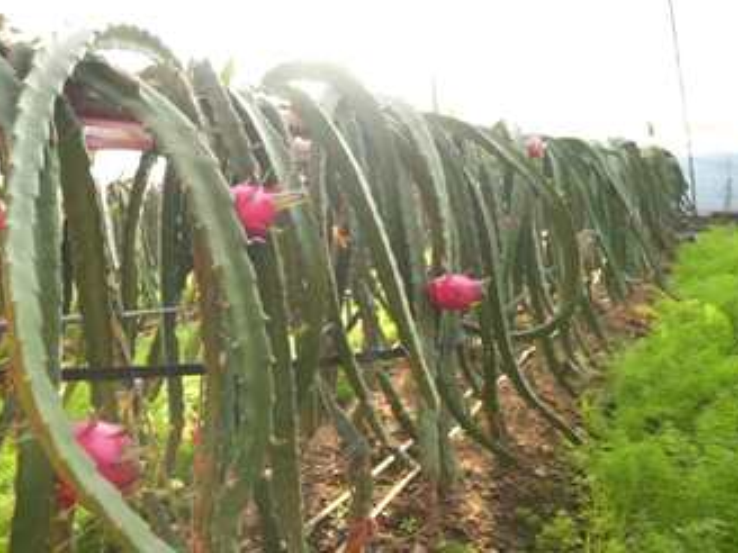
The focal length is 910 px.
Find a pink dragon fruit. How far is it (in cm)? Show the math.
Pixel: (104, 457)
Edges: (66, 509), (122, 428)
Size in the image = √((122 − 66)² + (509 − 428)²) = 98 px
True size ≈ 11.0 cm
Distance = focal length × true size / size in the image = 910 × 11.0 / 98 = 102.1 cm
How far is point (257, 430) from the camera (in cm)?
105.8
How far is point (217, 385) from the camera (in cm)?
108.2
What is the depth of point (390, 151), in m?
1.298
